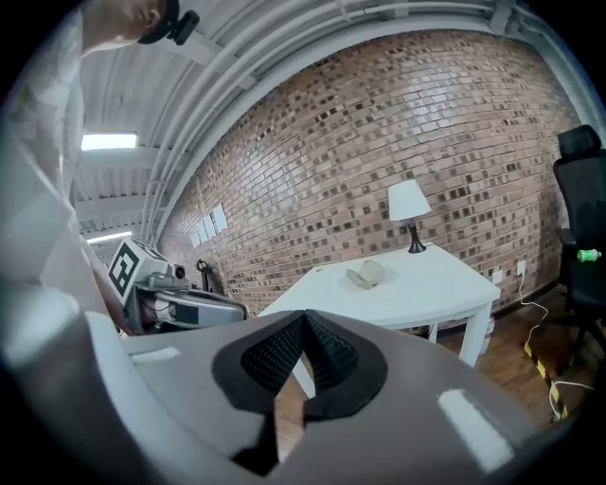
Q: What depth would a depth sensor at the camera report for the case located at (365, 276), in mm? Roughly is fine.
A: Approx. 564 mm.
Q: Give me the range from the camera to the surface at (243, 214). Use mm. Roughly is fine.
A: Approx. 1304 mm.
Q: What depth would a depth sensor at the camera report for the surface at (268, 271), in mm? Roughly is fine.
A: Approx. 1288 mm.
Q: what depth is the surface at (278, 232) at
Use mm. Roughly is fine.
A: Approx. 1153 mm.
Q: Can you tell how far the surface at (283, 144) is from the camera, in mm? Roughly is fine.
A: Approx. 992 mm.
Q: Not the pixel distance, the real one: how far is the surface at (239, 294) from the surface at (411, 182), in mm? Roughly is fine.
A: Approx. 1899 mm.
